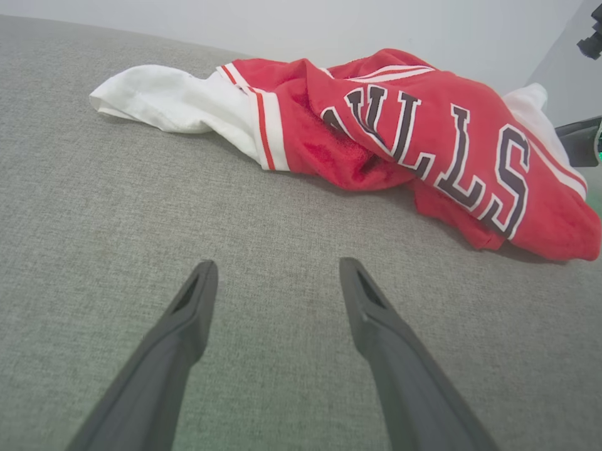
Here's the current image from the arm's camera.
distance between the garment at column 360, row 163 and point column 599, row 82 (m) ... 0.619
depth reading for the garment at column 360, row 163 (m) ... 0.194
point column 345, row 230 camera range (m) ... 0.192
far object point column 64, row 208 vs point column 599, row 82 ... point column 599, row 82
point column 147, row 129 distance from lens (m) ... 0.211
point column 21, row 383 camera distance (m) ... 0.117
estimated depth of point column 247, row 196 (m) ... 0.191
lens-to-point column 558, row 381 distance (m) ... 0.168
